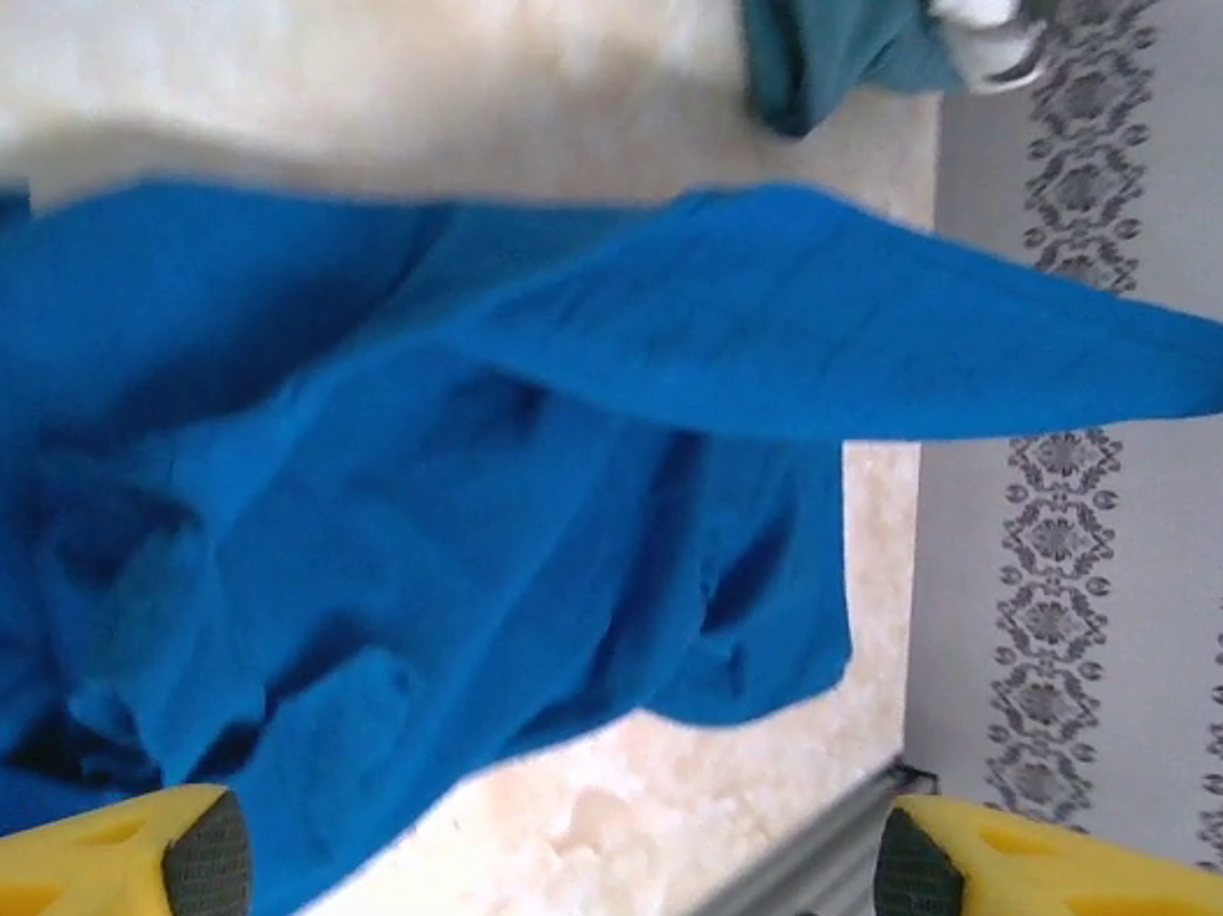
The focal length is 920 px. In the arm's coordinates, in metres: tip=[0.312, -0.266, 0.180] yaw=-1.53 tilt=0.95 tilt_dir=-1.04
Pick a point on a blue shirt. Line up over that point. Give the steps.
Blue shirt: pixel (410, 521)
Going straight down, the gripper lands at: (159, 695)
Offset right in the picture ~ 0.108 m
Offset up in the picture ~ 0.019 m
Picture right, in the arm's axes = (cos(yaw), sin(yaw)) = (cos(-1.53), sin(-1.53)) = (0.041, -0.999)
Picture up, in the arm's axes = (-sin(yaw), cos(yaw)) = (0.999, 0.041)
Move = offset right * picture right + offset up * picture up = 0.108 * (0.041, -0.999) + 0.019 * (0.999, 0.041) = (0.023, -0.107) m
Target = tip + move = (0.312, -0.266) + (0.023, -0.107) = (0.335, -0.373) m
Distance to move = sqrt(0.023**2 + (-0.107)**2) = 0.109 m
Already lined up (within 0.02 m)? 0.109 >= 0.02, so no
